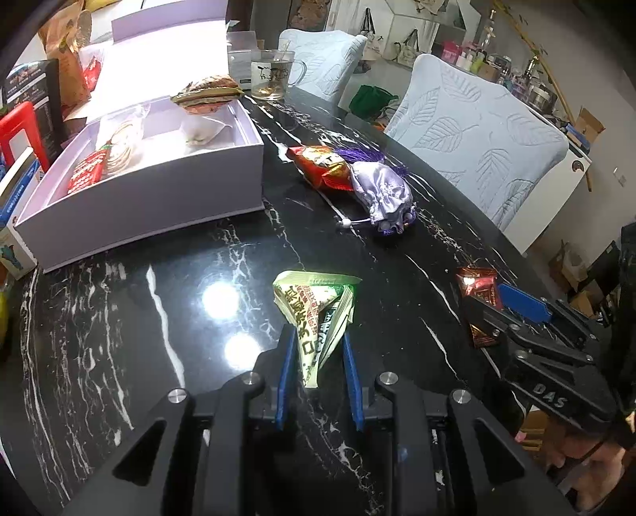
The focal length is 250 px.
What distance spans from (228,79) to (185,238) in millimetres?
190

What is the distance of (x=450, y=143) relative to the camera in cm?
45.7

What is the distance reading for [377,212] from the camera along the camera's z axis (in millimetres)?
174

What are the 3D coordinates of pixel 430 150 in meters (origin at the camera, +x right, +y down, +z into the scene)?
(0.274, -0.285, 0.494)

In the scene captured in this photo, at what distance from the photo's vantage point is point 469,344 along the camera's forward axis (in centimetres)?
14.5

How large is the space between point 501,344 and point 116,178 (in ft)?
0.992

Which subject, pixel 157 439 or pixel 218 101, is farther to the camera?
pixel 218 101

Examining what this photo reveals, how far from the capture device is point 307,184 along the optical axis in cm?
22.1

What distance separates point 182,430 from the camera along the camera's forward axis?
5.0 centimetres

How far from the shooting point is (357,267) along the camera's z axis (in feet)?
0.558

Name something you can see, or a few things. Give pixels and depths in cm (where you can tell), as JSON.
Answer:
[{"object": "glass mug", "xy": [274, 77]}, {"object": "brown striped packet", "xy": [209, 93], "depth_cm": 19.3}, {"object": "open lilac box", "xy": [159, 199], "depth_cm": 13.8}, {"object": "orange-red snack bag", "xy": [322, 167], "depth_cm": 19.7}, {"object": "green packet", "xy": [314, 314], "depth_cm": 11.5}, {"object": "purple satin pouch", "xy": [382, 191], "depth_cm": 17.6}]

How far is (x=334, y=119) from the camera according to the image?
361 millimetres

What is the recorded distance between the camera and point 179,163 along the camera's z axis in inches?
5.02

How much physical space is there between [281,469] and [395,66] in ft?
8.500

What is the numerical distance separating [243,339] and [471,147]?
1.932 feet

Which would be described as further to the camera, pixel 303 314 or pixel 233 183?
pixel 233 183

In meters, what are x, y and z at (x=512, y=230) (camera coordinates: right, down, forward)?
(1.258, -0.249, 1.182)

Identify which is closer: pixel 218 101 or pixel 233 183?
pixel 233 183
